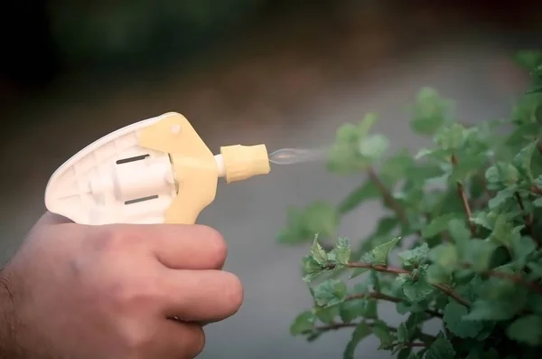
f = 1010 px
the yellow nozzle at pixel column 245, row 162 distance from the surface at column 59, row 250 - 3.9 inches
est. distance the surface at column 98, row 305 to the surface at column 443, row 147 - 7.1 inches
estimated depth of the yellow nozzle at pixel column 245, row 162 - 19.7 inches
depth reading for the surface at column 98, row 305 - 18.4 inches
